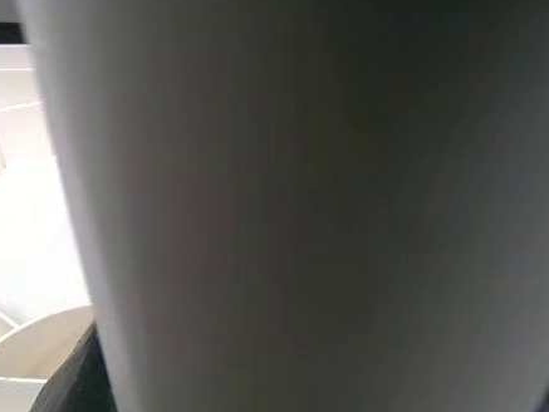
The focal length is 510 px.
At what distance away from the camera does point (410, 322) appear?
0.170ft

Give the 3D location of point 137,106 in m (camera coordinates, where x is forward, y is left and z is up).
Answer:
(0.044, 0.012, 0.009)

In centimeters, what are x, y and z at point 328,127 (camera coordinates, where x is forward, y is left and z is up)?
(4.2, -0.4, 0.6)

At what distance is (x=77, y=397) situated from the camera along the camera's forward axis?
0.193ft

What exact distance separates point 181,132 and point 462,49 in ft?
0.077

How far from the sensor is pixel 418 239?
0.048 meters

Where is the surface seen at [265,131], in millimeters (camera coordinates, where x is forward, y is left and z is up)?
(43, 1, 6)

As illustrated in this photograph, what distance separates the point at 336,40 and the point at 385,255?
0.065 feet

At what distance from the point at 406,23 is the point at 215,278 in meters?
0.028

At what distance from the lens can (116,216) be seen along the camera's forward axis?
0.049 metres

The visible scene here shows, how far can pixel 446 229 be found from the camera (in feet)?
0.156

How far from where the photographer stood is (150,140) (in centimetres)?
4.4

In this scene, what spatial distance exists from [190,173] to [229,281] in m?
0.012

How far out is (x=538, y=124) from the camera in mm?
45

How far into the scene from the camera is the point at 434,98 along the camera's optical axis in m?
0.042

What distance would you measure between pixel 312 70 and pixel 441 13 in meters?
0.010

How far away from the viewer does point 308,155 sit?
0.043 m
